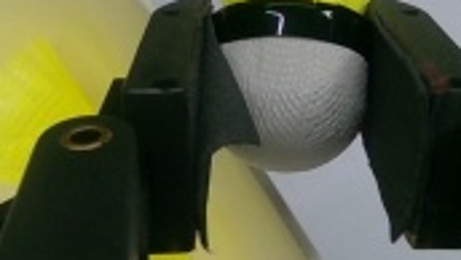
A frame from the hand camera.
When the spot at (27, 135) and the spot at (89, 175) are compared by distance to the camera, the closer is the spot at (89, 175).
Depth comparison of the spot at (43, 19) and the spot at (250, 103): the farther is the spot at (43, 19).
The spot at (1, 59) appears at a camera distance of twenty-four centimetres.
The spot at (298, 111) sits ten centimetres from the camera.
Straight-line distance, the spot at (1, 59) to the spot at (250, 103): seventeen centimetres.
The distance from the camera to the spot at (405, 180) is nine centimetres.
